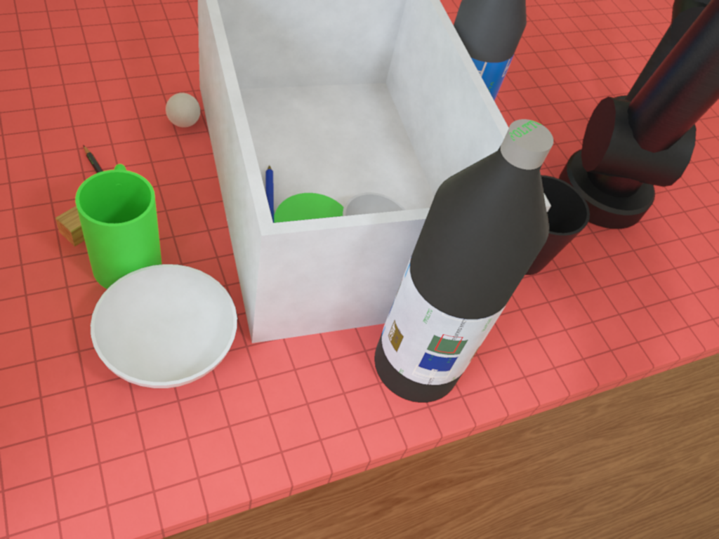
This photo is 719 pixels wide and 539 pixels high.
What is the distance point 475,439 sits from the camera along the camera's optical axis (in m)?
1.42

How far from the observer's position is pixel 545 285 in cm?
77.6

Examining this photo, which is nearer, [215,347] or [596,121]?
[215,347]

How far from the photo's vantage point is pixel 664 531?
4.500 ft

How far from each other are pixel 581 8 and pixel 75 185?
0.86 metres

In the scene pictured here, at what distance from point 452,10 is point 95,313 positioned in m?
0.74

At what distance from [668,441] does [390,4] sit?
115.6cm

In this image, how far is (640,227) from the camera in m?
0.86

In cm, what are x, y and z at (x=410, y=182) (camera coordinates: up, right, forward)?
(10.7, 6.2, 83.1)

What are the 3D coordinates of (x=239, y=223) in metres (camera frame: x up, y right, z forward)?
(0.044, -0.114, 0.651)

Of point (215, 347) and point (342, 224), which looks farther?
point (215, 347)

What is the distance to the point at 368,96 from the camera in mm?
912

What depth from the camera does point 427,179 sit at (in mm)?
835

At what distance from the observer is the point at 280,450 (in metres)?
0.61

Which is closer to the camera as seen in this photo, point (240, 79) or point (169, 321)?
point (169, 321)

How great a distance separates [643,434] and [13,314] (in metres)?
1.31

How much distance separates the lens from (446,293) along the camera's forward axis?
1.706ft
